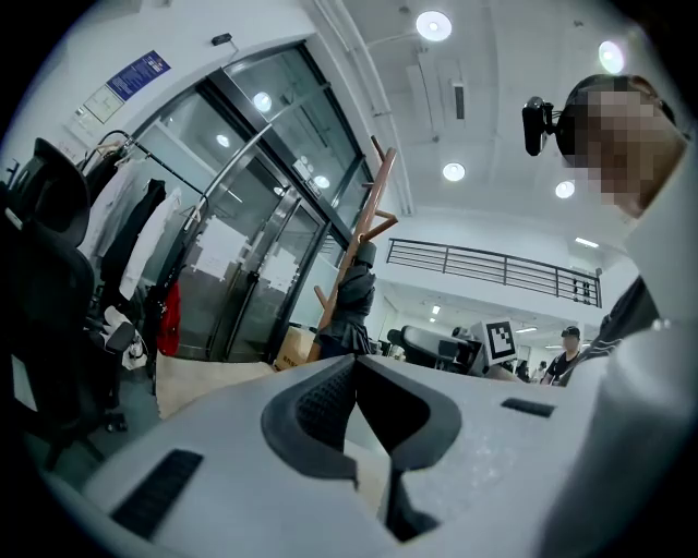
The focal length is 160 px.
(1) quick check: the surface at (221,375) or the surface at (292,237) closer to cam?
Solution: The surface at (221,375).
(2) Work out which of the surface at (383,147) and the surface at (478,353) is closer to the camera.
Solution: The surface at (478,353).
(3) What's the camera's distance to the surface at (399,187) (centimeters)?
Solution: About 389 cm.
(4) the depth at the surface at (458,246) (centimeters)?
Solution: About 362 cm.
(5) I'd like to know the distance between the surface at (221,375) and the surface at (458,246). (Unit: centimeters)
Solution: About 495 cm.
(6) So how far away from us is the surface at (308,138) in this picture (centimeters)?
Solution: About 201 cm.
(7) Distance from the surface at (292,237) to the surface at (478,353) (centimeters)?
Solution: About 229 cm.
